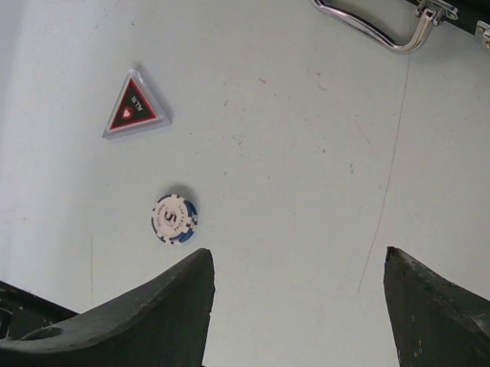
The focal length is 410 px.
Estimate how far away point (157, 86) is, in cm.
38.5
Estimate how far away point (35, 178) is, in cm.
42.3
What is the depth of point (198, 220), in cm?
35.5
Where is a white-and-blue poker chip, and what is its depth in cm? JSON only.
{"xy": [173, 212], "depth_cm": 35.4}
